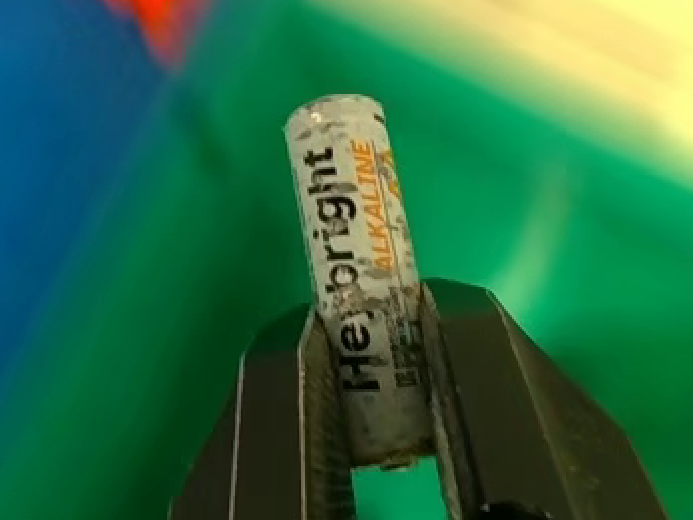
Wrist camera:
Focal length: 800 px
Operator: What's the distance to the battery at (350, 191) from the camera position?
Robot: 0.098 m.
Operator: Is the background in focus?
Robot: No, the background is heavily blurred.
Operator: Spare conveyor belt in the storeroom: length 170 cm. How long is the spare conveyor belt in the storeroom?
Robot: The spare conveyor belt is 170 cm long.
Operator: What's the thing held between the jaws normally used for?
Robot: It's a battery, normally used to power small electronic devices.
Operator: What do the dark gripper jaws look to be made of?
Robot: They look like they're made of metal.
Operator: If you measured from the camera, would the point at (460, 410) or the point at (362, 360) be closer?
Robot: The point at (460, 410).
